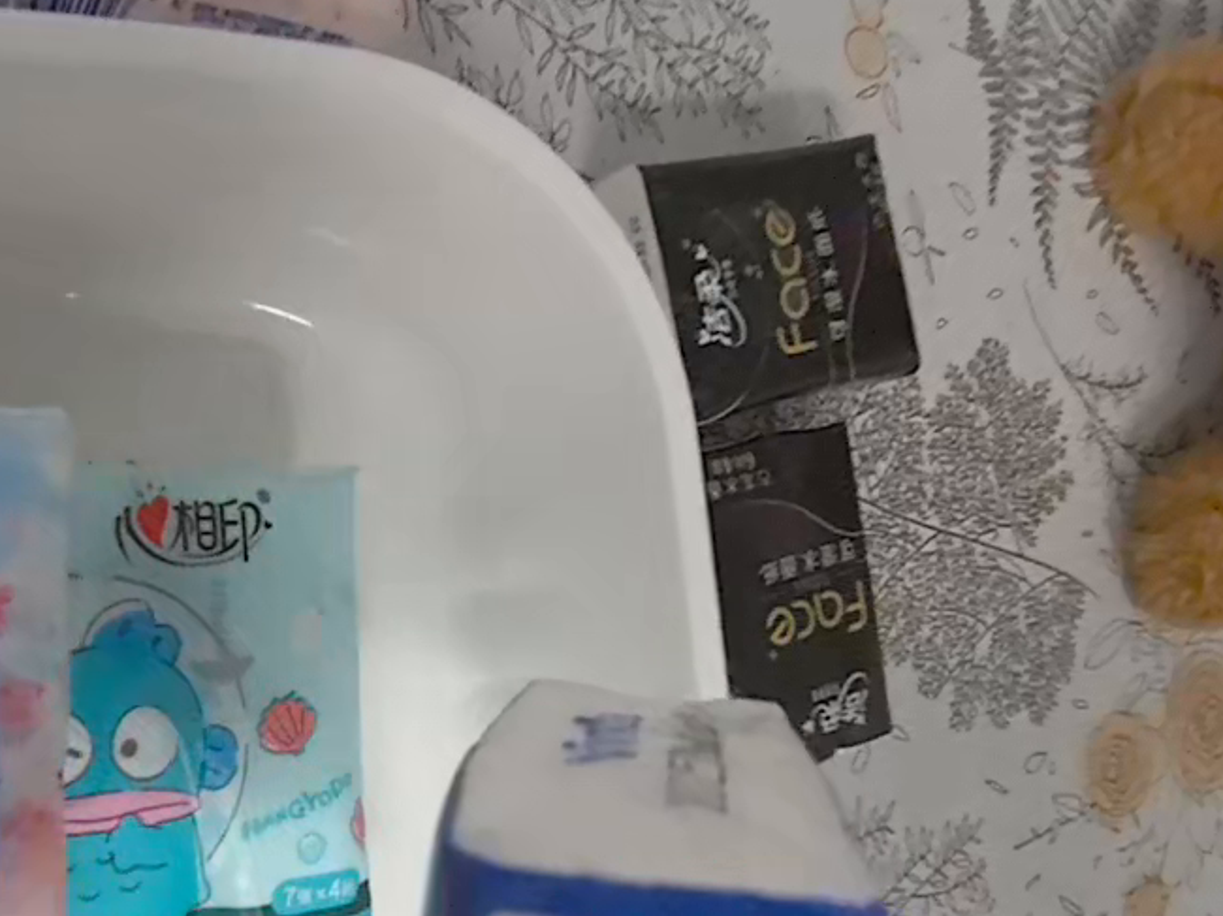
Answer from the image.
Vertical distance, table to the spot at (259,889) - 3.3 cm
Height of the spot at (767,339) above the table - 2.3 cm
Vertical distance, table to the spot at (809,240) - 2.4 cm
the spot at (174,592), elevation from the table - 3.5 cm
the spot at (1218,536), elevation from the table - 2.5 cm
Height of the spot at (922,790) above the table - 0.0 cm
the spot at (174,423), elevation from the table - 0.0 cm
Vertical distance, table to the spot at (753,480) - 2.3 cm
